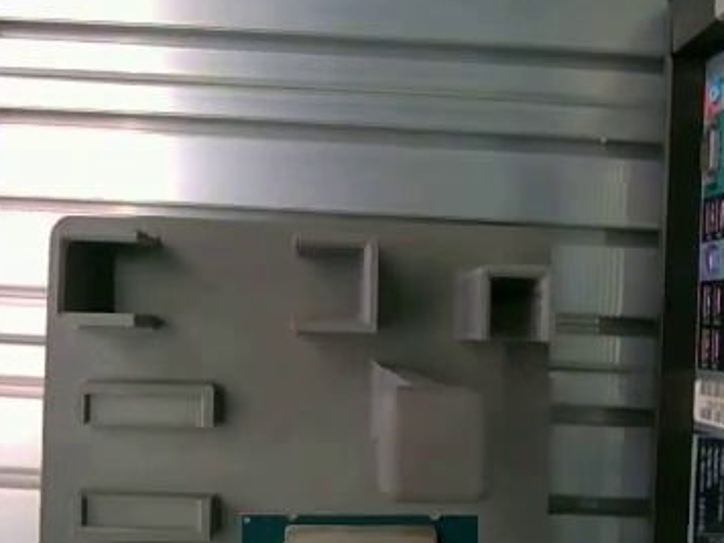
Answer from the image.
Input: The fixture plate @ (190, 405) — depth? (in centimetres) Reply in plain English.
Output: I'd say 33.2 cm.
Input: distance from camera to point (257, 29)? (in centimetres) Reply in plain English.
Output: It's about 36.0 cm away.
Input: Guess how far point (100, 70) is from the lens. (in centimetres) Reply in plain English.
Output: Roughly 35.6 cm from the viewpoint.
Input: What's the camera depth reading for point (259, 474)? (in centimetres) Reply in plain English.
Output: About 34.1 cm from the camera.
Input: Can you measure point (251, 94) to the fixture plate @ (190, 405)? (in centimetres) Reply in plain English.
Output: Straight line: 13.9 cm.
Input: From the camera, how far is point (320, 236)? (in centimetres) Reply in plain English.
Output: Looks like 31.4 cm.
Input: What's the depth of point (251, 94) in this frame? (in centimetres) Reply in plain English.
Output: The depth is 35.9 cm.
